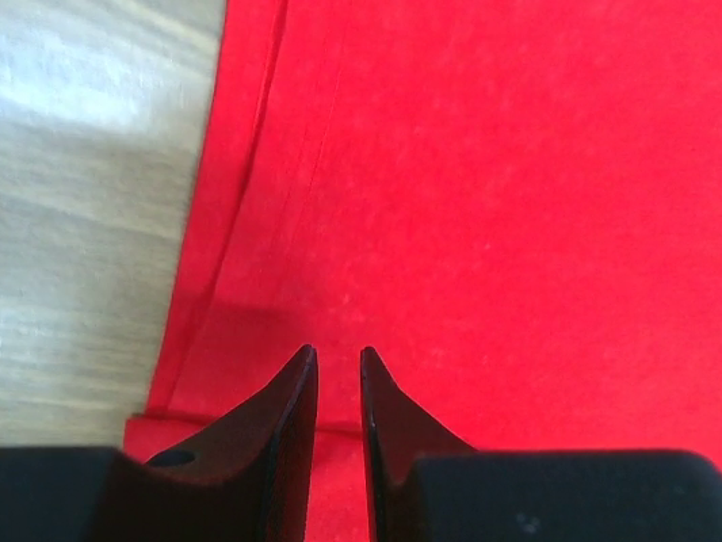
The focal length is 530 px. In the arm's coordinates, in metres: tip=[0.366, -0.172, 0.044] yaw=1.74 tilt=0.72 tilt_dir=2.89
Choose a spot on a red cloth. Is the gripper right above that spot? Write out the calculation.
Red cloth: at (504, 175)
Going straight down, the gripper lands at: (313, 335)
Offset right in the picture ≈ 0.069 m
Offset up in the picture ≈ 0.050 m
Picture right, in the arm's axes = (cos(yaw), sin(yaw)) = (cos(1.74), sin(1.74)) = (-0.168, 0.986)
Picture up, in the arm's axes = (-sin(yaw), cos(yaw)) = (-0.986, -0.168)
Move = offset right × picture right + offset up × picture up = 0.069 × (-0.168, 0.986) + 0.050 × (-0.986, -0.168) = (-0.061, 0.060) m
New position = tip + move = (0.366, -0.172) + (-0.061, 0.060) = (0.305, -0.112) m
Distance to move = √((-0.061)² + 0.060²) = 0.086 m
Lined up (within 0.02 m)? 0.086 ≥ 0.02, so no
